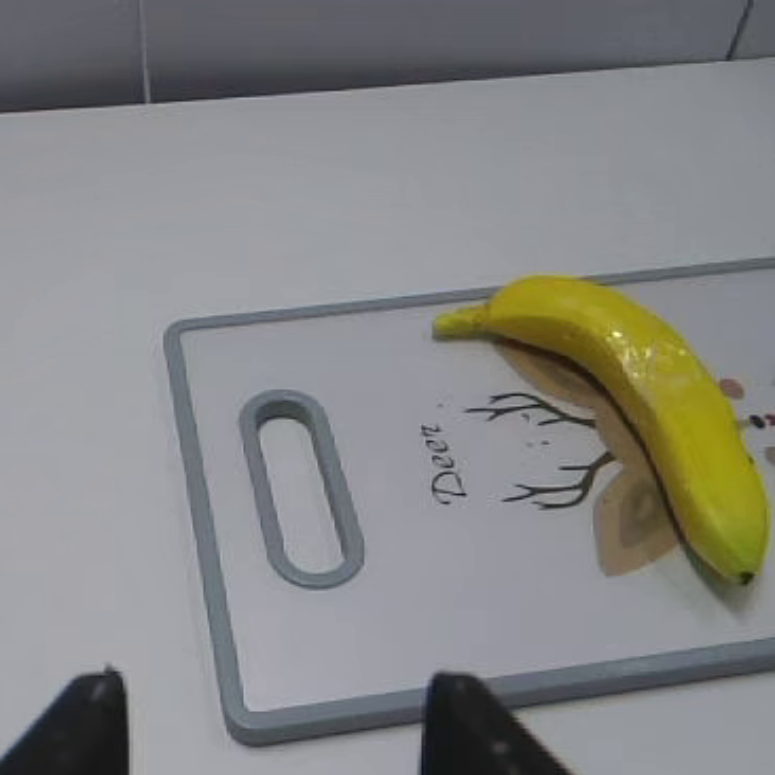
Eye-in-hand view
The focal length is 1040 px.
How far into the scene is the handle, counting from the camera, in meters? Approx. 0.477 meters.
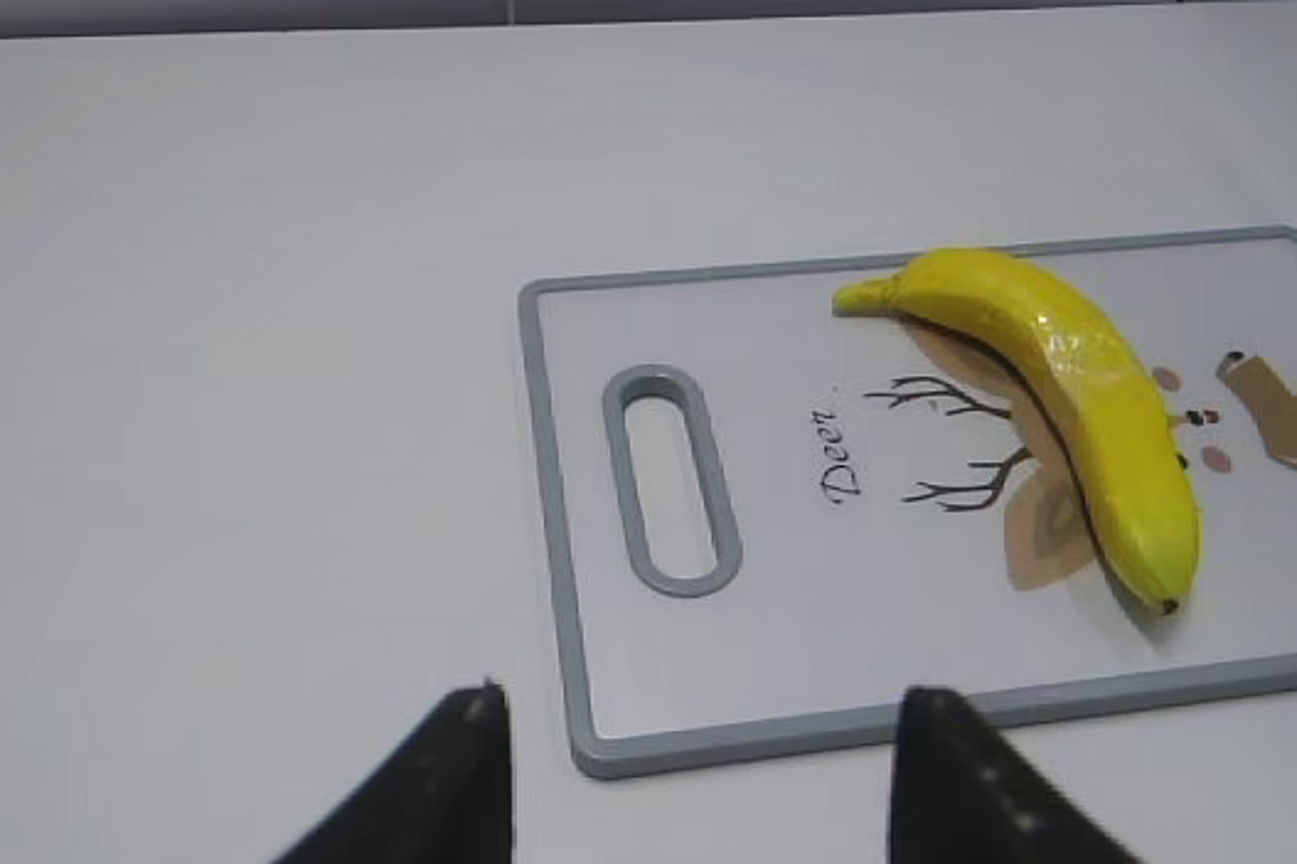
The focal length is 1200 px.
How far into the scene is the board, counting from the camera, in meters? Approx. 0.442 meters.
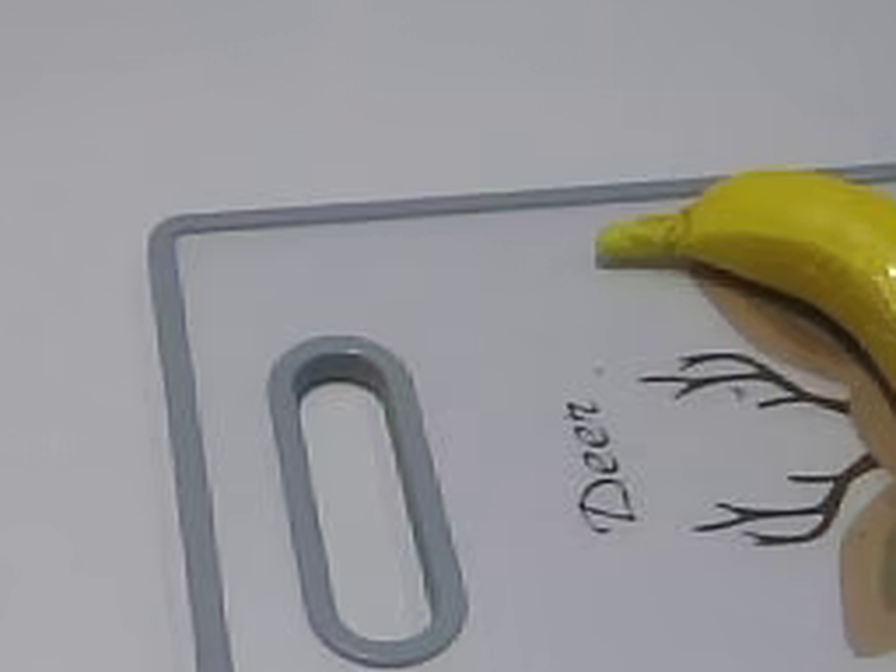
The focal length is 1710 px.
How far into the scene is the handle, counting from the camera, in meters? Approx. 0.475 meters.
